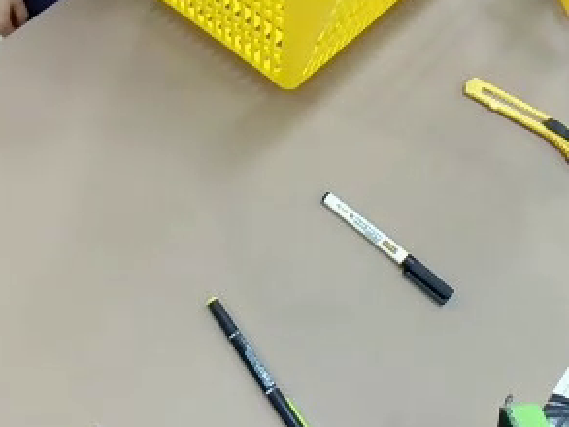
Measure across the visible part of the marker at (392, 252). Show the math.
Actual size ≈ 13.7 cm
Edges: (324, 195), (448, 298)
Apparent size = √((448 − 324)² + (298 − 195)²) = 161 px
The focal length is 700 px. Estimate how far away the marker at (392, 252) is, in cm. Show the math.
Depth = focal length × actual size ÷ apparent size = 700 × 13.7 ÷ 161 = 59.6 cm
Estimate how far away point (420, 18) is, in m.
0.713
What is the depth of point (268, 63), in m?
0.619
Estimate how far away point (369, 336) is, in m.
0.554
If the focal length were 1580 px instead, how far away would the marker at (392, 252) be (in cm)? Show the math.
Depth = focal length × actual size ÷ apparent size = 1580 × 13.7 ÷ 161 = 134.4 cm
